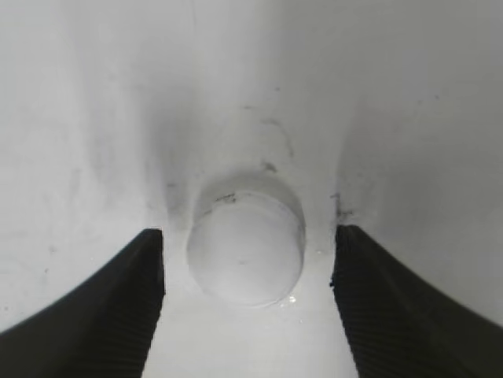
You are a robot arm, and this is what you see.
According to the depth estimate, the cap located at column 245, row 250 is 13 centimetres from the camera.
